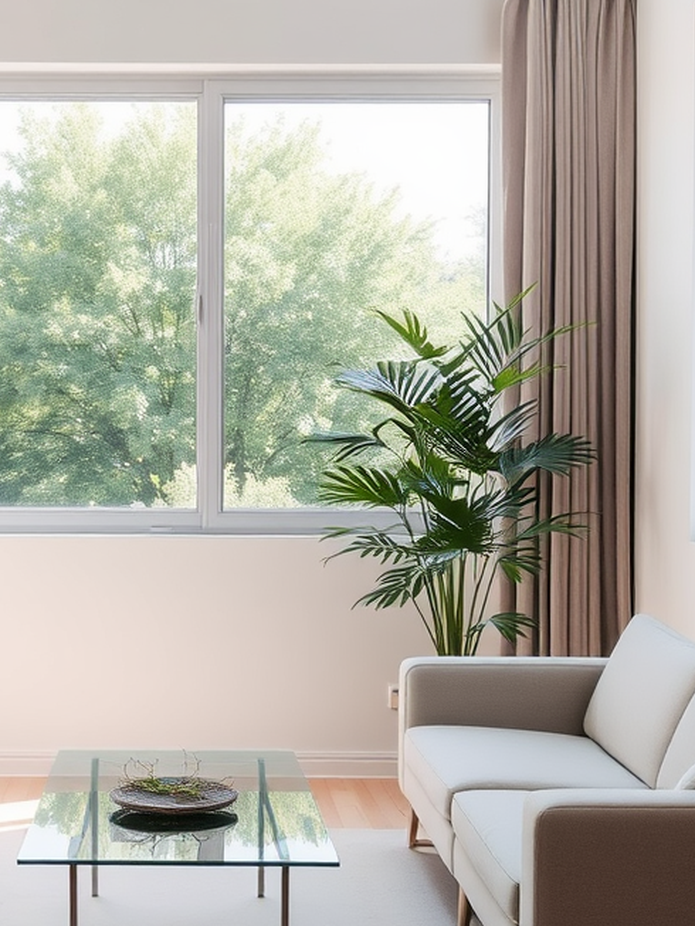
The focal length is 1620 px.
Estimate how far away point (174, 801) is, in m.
4.004
